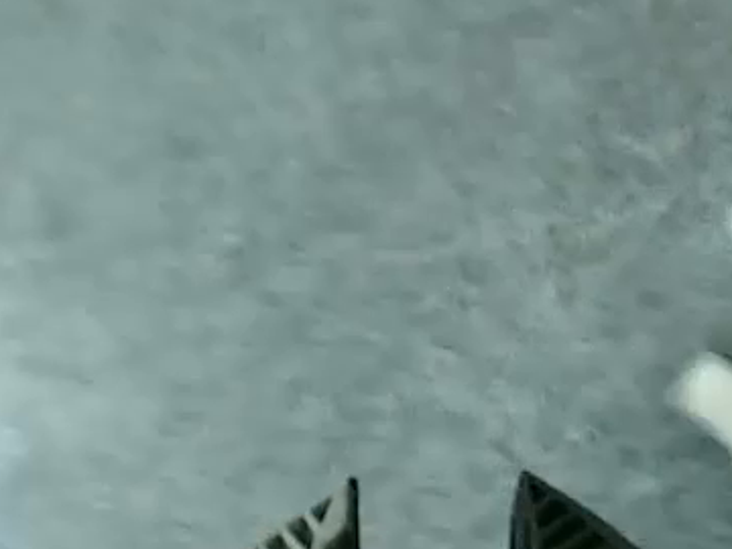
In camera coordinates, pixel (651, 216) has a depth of 24.9 cm.
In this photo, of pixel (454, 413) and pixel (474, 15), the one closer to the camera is pixel (454, 413).
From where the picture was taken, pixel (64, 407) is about 30.1 cm away.
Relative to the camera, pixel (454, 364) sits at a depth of 25.5 cm.
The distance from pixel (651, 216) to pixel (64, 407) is 19.2 cm.
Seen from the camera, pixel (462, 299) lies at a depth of 26.2 cm.
